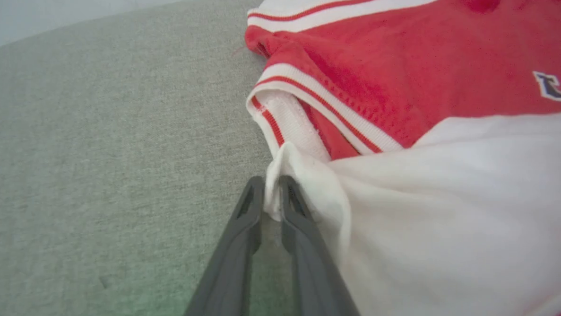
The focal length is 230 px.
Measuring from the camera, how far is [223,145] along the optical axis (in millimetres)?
123

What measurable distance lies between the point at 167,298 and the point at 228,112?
9.4 centimetres

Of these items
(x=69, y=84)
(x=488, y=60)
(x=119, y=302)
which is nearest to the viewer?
(x=119, y=302)

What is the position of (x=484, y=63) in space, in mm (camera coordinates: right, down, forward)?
(118, -55, 127)

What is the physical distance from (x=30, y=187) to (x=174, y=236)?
0.319 feet

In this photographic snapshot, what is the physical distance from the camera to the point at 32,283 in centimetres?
9.7

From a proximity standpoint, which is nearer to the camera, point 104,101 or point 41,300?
point 41,300

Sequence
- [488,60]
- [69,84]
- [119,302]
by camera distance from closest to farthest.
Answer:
[119,302]
[488,60]
[69,84]

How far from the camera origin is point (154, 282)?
93mm

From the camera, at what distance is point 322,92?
112 mm

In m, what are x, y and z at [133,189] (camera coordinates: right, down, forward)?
(-0.074, 0.016, 0.115)

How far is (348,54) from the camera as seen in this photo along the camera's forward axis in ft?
0.42

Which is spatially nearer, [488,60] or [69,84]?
[488,60]

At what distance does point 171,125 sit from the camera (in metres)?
0.13

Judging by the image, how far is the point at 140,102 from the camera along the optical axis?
0.479 ft

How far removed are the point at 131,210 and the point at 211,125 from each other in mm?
58

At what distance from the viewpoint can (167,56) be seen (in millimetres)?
166

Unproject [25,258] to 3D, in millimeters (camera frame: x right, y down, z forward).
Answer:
(-119, 48, 102)

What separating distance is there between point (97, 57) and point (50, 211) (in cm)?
11.4

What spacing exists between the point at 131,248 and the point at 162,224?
15 millimetres

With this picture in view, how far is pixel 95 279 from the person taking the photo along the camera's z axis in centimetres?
9.5

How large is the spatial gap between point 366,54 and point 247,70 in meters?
0.07

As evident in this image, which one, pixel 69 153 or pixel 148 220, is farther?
pixel 69 153
